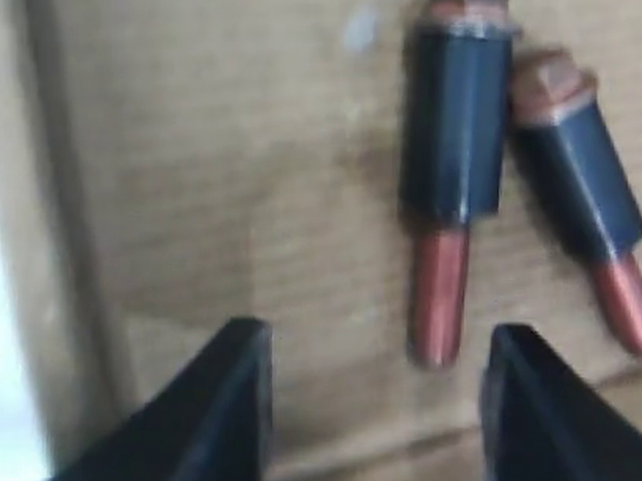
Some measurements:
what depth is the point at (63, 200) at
0.125 m
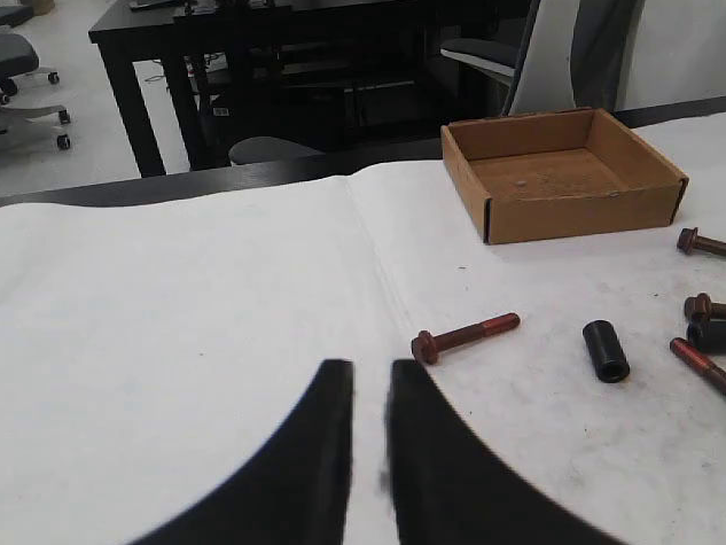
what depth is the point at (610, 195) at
0.416 m
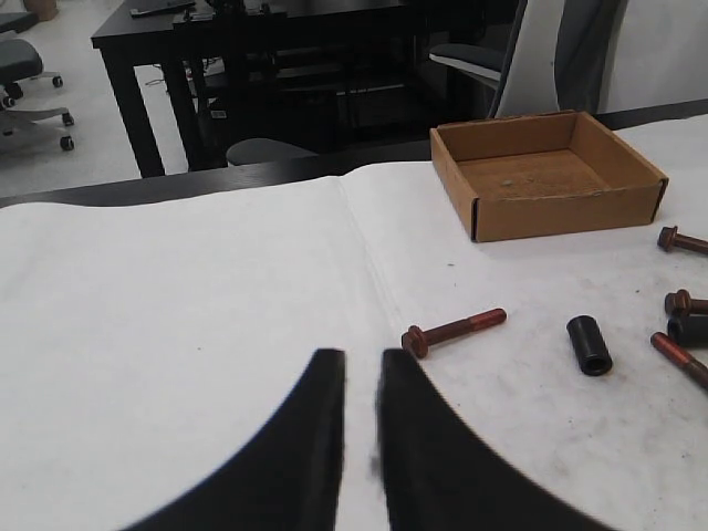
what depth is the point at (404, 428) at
0.087 m
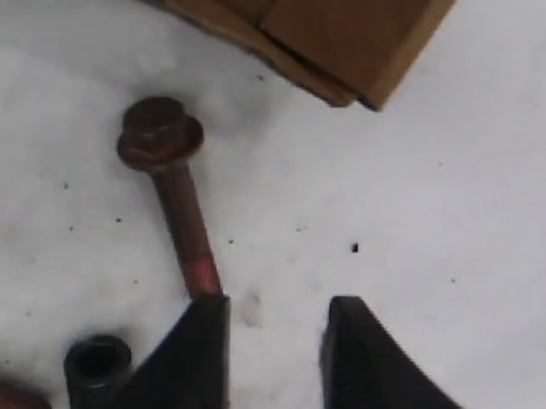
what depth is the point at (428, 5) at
0.126 m
